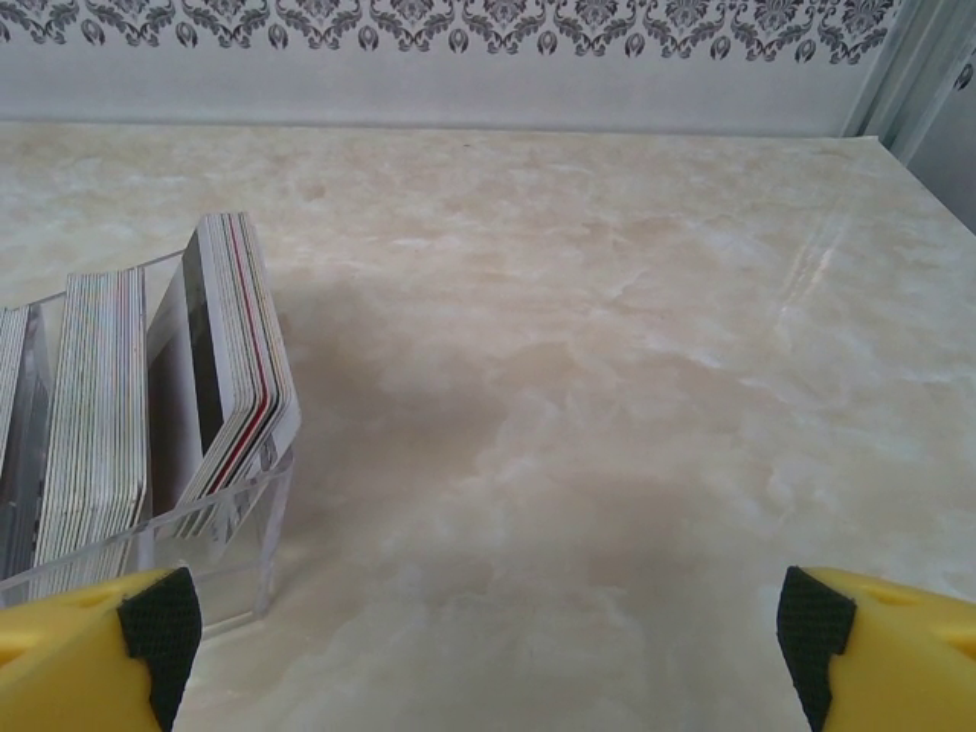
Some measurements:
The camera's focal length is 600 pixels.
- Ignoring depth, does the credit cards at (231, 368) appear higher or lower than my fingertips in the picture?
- higher
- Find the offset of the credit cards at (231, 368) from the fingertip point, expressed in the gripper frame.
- 2.5 inches to the left; 0.4 inches up; 2.4 inches forward
